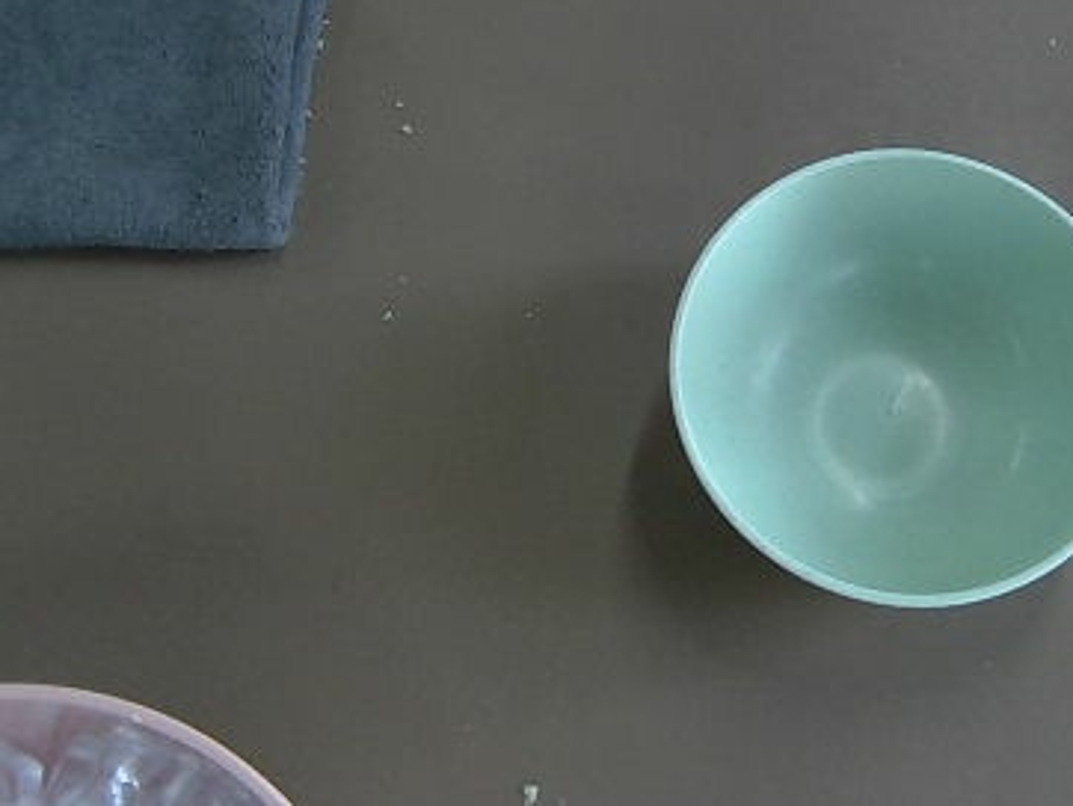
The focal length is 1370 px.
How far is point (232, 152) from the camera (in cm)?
45.6
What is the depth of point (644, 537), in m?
0.426
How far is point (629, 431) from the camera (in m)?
0.438
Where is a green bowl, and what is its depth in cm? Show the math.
Location: (911, 380)
Edge pixels: (909, 152), (909, 605)
Size in pixels = 605 − 152 = 453 px
Physical size ≈ 13.2 cm
Depth = focal length × physical size / size in pixels = 1370 × 13.2 / 453 = 39.9 cm
